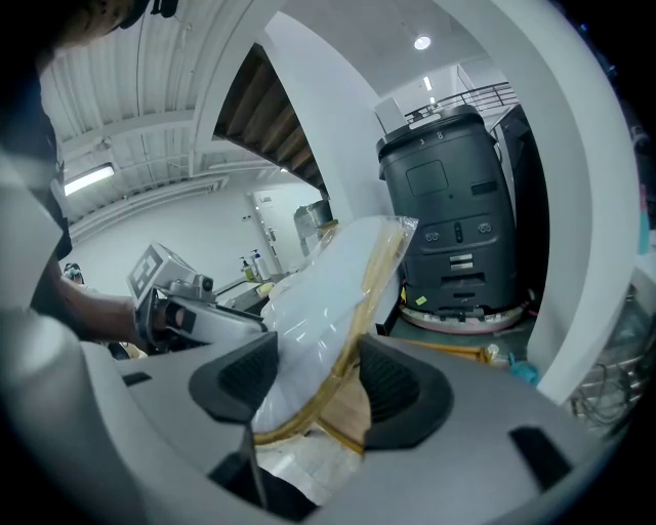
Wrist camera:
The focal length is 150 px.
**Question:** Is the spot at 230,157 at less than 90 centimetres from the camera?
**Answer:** no

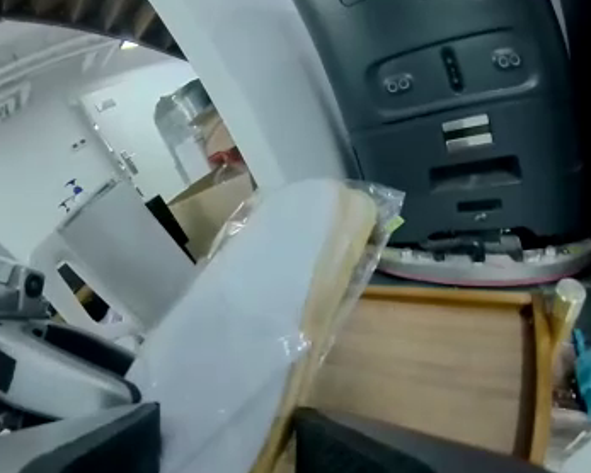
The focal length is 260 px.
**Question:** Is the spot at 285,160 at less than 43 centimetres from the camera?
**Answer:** no

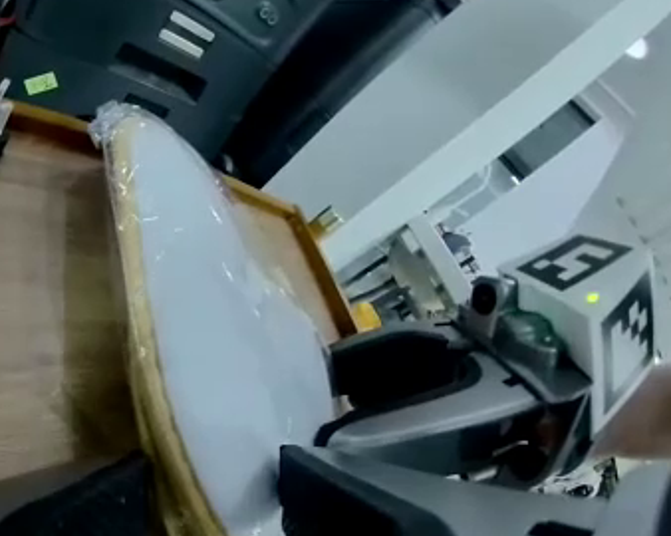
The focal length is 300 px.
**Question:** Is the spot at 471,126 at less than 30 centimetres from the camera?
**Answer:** no

